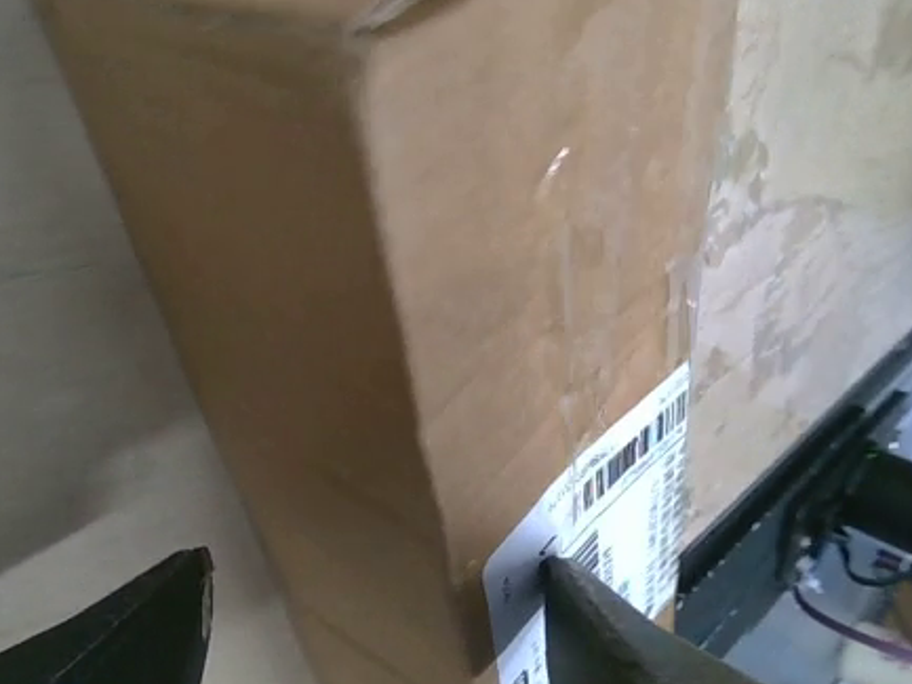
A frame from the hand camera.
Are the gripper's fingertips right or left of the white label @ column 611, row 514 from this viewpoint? left
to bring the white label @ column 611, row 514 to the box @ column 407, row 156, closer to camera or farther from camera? closer
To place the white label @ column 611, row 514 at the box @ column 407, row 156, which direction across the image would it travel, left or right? left
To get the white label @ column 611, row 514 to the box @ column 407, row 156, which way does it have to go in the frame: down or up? up
